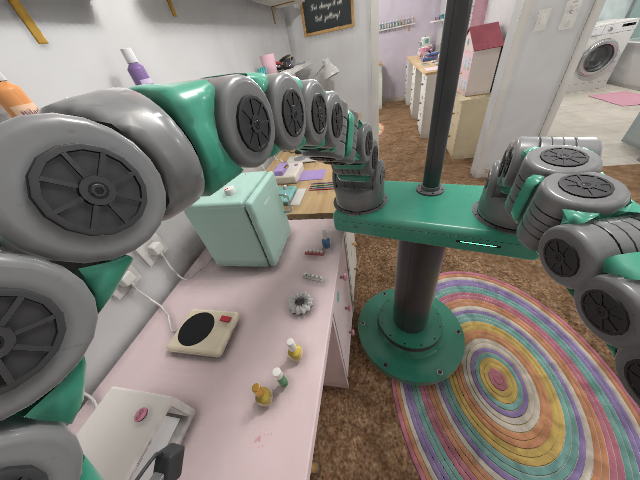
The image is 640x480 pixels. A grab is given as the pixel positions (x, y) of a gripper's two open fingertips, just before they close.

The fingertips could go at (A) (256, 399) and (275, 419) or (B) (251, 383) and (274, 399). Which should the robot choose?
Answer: B

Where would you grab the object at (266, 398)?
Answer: [[254, 402], [269, 386]]

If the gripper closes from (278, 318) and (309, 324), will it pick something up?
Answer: No

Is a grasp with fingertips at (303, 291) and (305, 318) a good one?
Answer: Yes

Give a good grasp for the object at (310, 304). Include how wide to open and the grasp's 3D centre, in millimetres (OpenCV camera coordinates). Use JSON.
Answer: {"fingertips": [[286, 303], [315, 309]], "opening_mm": 88, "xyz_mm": [-54, 184, 648]}

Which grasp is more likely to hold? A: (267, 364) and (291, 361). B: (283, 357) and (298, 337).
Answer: B

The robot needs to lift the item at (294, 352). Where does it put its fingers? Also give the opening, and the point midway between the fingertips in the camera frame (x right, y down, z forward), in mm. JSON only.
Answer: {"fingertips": [[282, 352], [305, 347]], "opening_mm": 53, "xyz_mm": [-59, 245, 522]}

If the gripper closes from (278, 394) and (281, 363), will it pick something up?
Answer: Yes

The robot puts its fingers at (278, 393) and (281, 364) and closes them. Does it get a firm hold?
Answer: Yes

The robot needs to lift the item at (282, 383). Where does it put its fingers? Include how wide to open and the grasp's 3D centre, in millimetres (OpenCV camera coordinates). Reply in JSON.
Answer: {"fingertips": [[273, 385], [288, 371]], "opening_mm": 38, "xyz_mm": [-81, 287, 485]}

